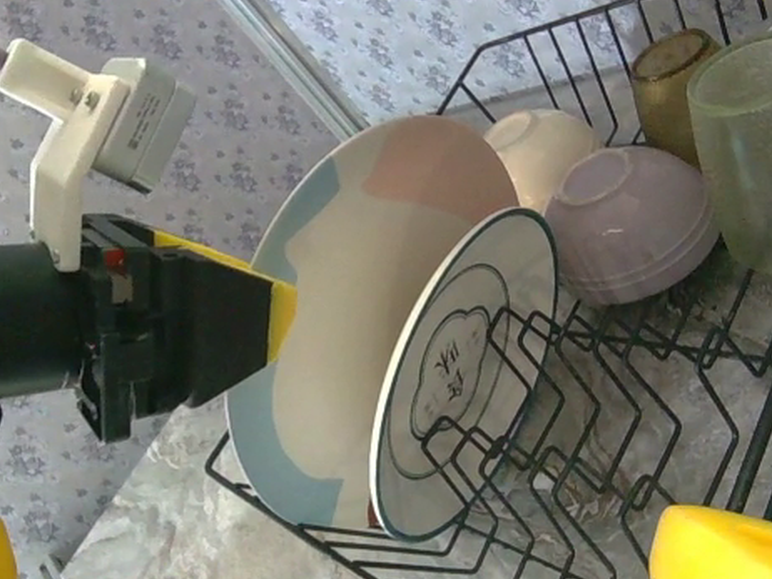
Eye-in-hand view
| lateral correction for the white plate at [463, 371] | 82 mm right |
| forward gap from fingertips along the gripper's axis to the rack at [660, 399] | 235 mm |
| the rack at [660, 399] offset left or right of the jaws | 188 mm right |
| fingertip approach offset of the white plate at [463, 371] | 266 mm |
